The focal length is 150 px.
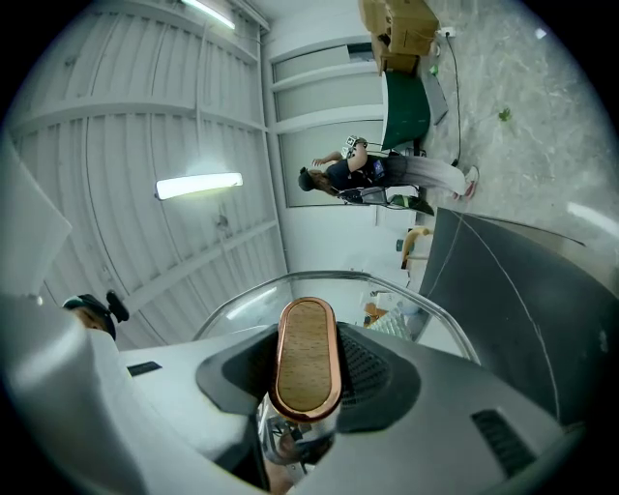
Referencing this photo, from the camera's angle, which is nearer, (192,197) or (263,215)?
(192,197)

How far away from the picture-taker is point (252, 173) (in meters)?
2.472

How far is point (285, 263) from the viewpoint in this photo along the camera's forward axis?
3.478m

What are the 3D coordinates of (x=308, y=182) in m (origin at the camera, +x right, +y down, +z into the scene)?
(-0.018, -0.636, 1.215)

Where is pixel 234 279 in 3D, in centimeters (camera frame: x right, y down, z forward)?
(-128.3, 44.2, 230.1)

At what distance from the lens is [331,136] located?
221.3 cm

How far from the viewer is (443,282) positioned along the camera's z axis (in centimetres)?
23.7

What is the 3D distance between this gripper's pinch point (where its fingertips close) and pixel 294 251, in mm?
3347

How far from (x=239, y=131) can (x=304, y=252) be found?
9.107ft

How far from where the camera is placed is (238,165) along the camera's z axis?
2128 mm

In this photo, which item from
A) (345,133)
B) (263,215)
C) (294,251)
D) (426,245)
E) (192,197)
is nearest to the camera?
(192,197)

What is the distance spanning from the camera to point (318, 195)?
2762 mm

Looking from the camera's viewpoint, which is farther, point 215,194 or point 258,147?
point 258,147

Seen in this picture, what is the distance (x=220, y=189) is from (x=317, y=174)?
1.575 m

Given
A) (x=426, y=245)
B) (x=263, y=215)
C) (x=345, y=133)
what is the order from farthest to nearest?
1. (x=263, y=215)
2. (x=345, y=133)
3. (x=426, y=245)

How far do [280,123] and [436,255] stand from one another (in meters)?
3.360

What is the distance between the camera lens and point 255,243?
277.4 cm

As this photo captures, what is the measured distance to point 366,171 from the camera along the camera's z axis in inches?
46.03

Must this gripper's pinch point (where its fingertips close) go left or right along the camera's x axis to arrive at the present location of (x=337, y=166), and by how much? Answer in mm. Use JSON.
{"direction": "right", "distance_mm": 255}

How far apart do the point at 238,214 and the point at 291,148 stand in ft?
5.554

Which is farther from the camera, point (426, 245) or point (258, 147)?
point (258, 147)

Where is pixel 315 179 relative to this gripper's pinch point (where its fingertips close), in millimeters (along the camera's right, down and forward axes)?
(58, -724, 1119)

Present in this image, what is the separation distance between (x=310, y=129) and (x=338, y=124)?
518mm

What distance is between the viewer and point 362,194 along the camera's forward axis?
1248mm

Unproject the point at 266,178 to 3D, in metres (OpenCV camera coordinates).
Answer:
(-0.870, -1.508, 2.657)

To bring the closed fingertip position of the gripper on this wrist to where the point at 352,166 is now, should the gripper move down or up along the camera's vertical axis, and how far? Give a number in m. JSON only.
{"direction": "up", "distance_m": 0.821}

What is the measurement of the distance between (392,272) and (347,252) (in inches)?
37.42
